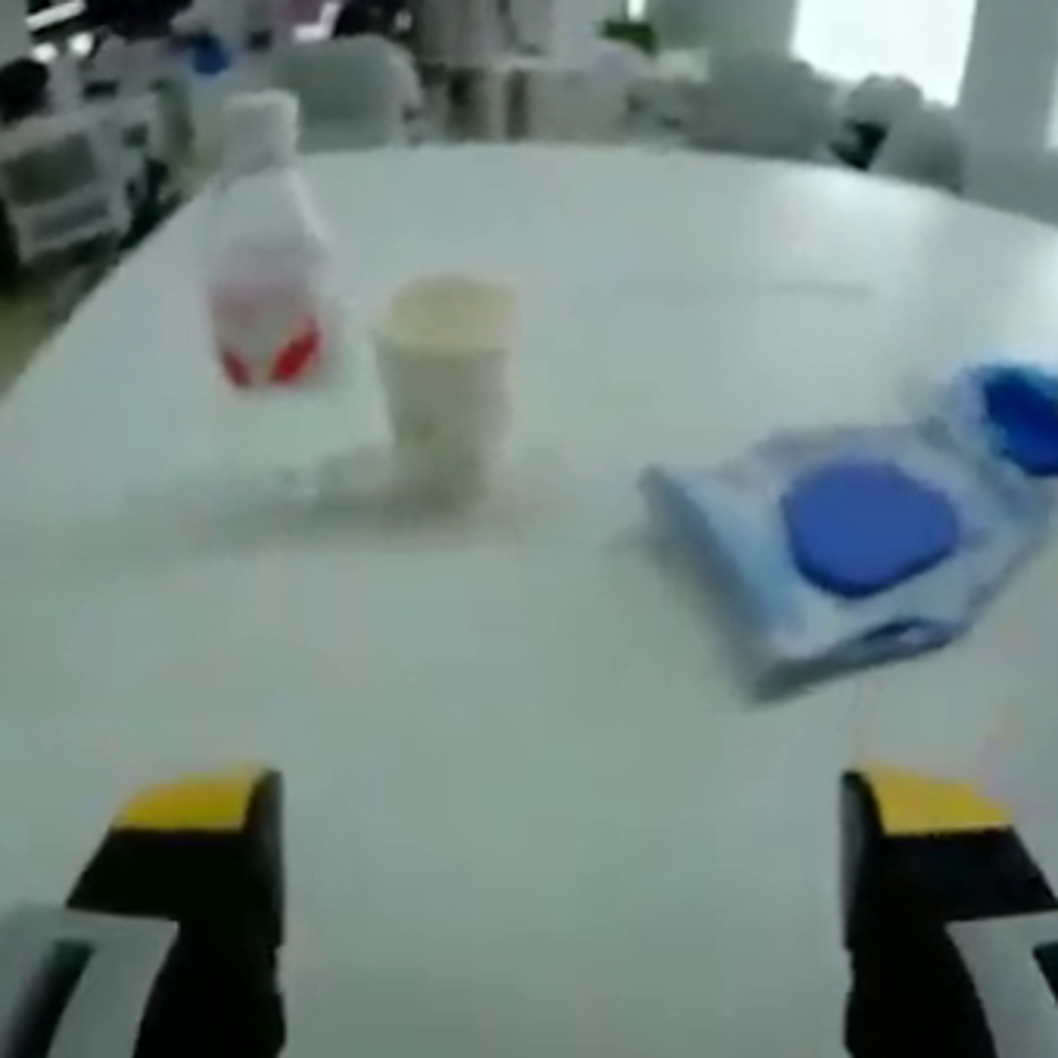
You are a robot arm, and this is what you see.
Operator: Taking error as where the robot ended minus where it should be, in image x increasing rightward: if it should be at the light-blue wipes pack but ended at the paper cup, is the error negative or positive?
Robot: negative
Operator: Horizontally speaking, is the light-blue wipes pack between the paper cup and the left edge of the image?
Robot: no
